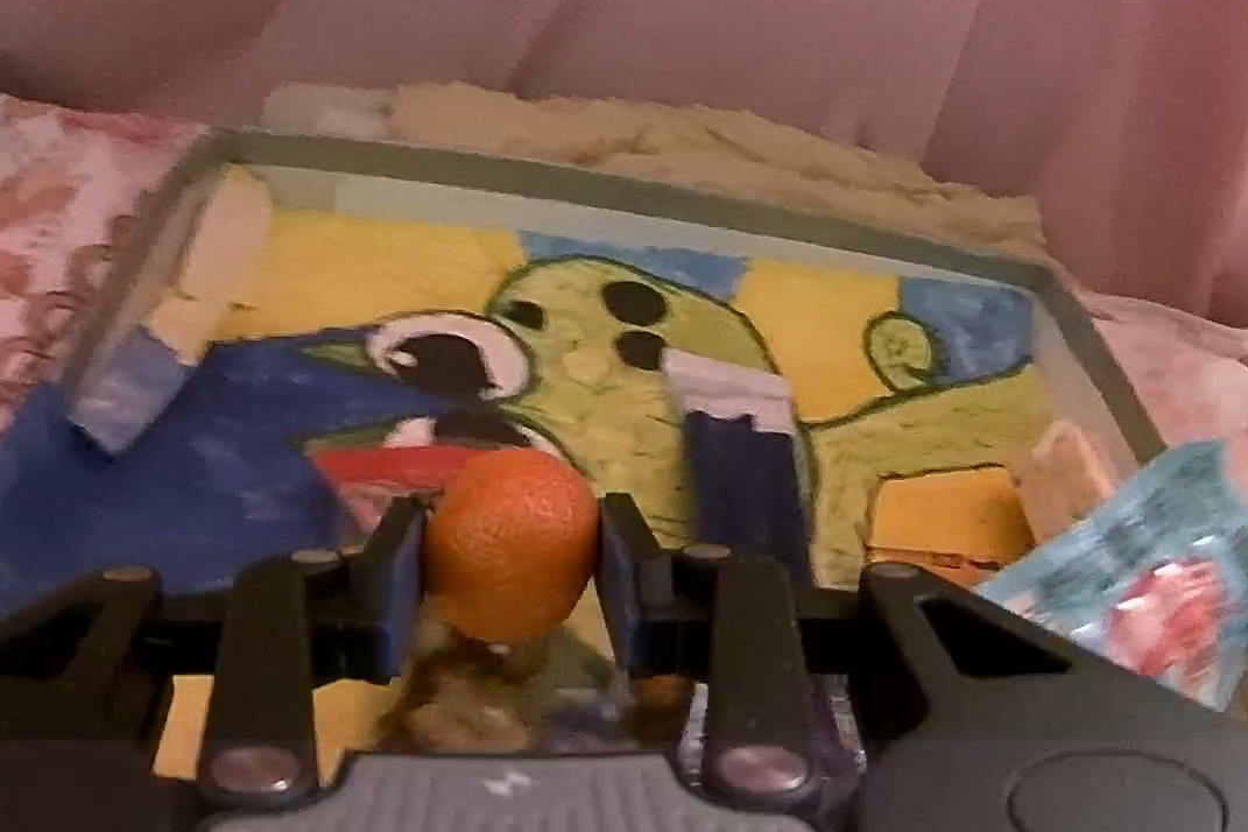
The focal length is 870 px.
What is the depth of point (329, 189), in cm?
31.5
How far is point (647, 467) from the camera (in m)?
0.254
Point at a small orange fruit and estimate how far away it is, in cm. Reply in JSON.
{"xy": [513, 533], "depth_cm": 13.6}
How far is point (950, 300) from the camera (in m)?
0.332
